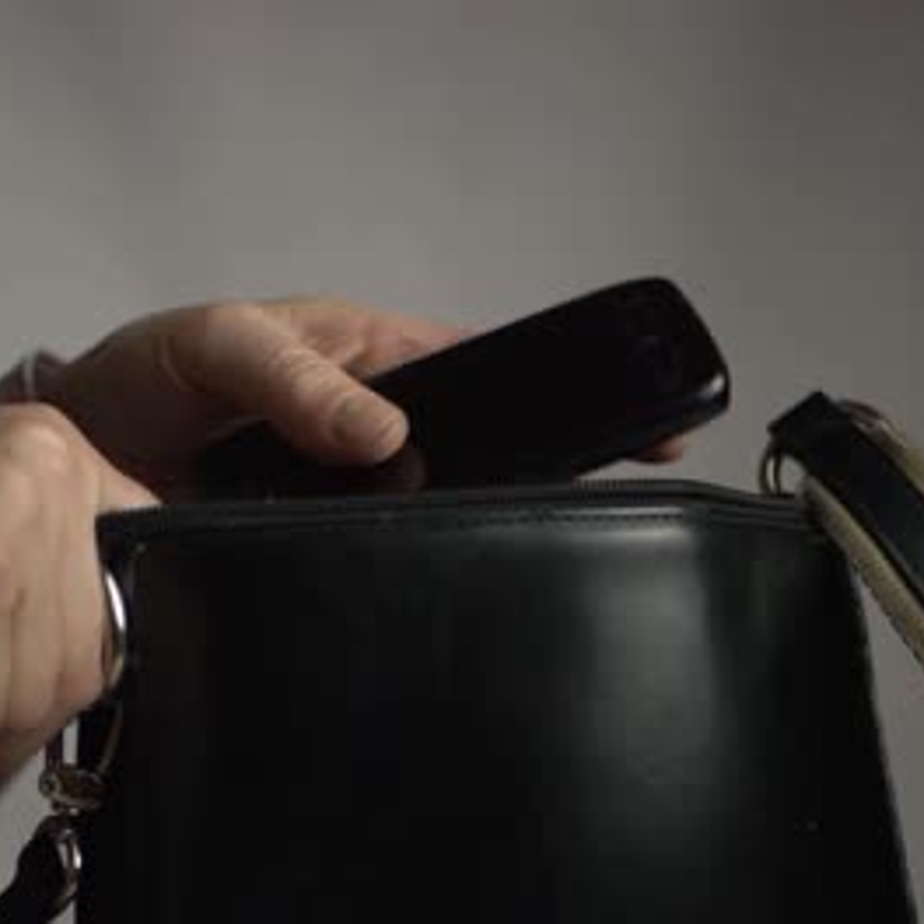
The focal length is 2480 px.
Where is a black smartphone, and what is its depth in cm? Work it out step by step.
Pixel: (516, 400)
Edge pixels: (208, 491), (719, 351)
Apparent size = √((719 - 208)² + (491 - 351)²) = 530 px
True size ≈ 11.8 cm
Depth = focal length × true size / apparent size = 2480 × 11.8 / 530 = 55.2 cm
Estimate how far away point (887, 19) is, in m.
0.814
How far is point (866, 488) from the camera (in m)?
0.518
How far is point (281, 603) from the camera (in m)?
0.503
